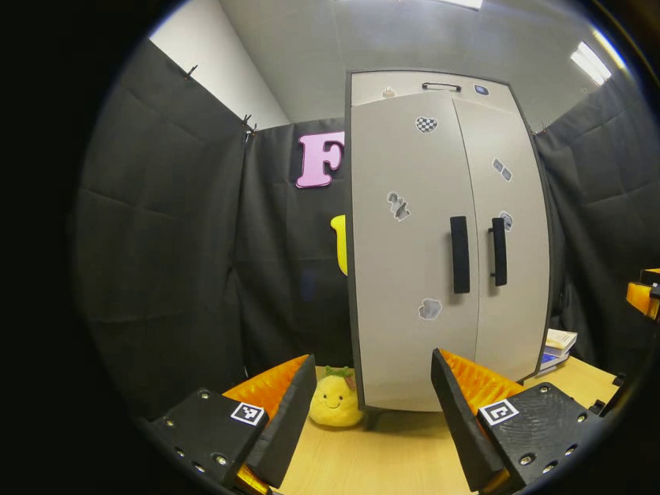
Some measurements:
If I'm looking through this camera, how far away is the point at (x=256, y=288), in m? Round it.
1.26 metres
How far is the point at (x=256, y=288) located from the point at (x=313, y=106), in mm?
2522 millimetres
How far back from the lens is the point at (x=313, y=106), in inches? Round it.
101 inches
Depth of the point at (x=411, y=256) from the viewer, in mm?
455 millimetres
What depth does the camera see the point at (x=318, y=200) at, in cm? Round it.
123 centimetres
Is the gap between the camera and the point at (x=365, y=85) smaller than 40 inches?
yes
